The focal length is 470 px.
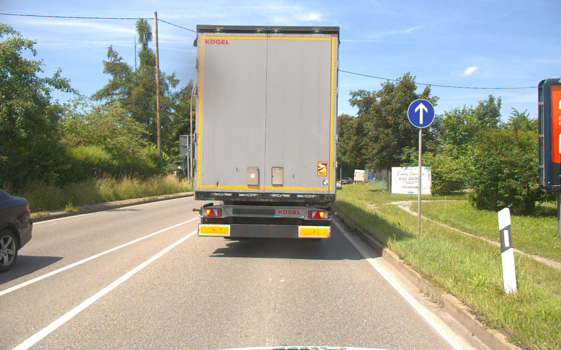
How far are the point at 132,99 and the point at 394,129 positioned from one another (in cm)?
2046

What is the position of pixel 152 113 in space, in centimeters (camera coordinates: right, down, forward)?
(-1083, -458, 3845)

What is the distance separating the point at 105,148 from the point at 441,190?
66.4 feet

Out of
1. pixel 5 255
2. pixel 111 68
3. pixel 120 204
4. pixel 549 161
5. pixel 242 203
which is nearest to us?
pixel 5 255

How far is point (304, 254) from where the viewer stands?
8.70m

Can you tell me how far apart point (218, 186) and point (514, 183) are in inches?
524

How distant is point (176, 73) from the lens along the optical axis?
4228 centimetres

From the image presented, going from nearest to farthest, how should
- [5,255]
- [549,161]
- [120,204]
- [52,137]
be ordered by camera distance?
[5,255], [549,161], [52,137], [120,204]

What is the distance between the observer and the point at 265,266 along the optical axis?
780 centimetres

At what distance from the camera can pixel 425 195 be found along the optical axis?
97.9ft

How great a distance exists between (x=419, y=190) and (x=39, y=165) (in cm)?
2226

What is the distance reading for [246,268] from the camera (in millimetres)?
7627

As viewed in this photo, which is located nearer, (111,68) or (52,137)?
(52,137)

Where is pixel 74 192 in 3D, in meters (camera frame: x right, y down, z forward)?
(-8.39, 0.79, 18.83)

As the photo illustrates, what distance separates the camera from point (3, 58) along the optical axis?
1562 cm

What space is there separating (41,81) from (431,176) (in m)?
22.4

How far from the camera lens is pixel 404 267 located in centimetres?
744

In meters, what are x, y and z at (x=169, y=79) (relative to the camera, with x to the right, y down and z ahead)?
(-10.29, -7.92, 42.11)

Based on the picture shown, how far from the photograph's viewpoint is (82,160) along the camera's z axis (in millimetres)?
21041

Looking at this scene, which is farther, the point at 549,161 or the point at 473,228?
the point at 473,228

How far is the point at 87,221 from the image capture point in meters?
14.3

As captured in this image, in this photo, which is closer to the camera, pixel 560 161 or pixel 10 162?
pixel 560 161

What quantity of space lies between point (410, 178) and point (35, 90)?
2296 cm
